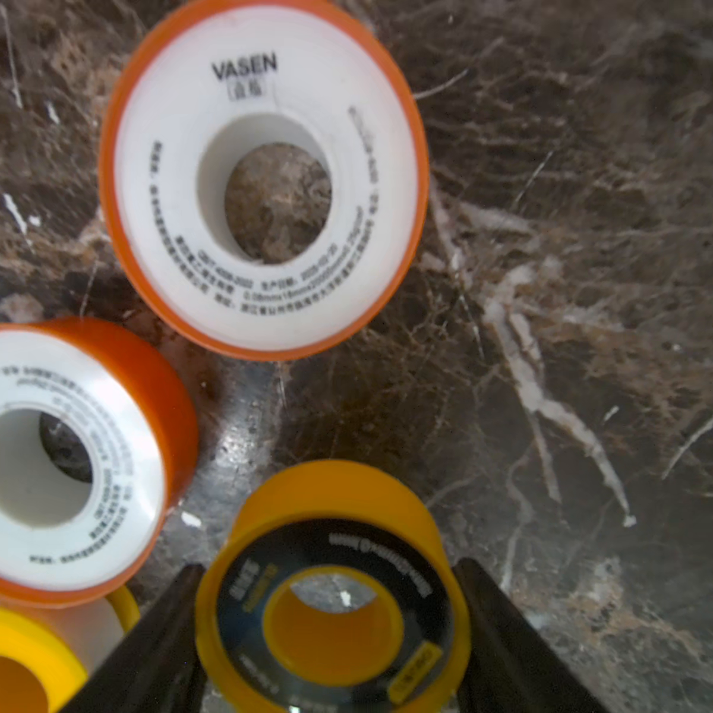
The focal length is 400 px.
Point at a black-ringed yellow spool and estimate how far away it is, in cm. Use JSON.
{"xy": [329, 518], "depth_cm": 7.6}
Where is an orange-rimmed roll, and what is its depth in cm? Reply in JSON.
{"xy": [44, 538], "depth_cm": 10.7}
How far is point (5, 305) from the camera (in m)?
0.12
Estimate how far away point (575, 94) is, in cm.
10.5
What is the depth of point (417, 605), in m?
0.08
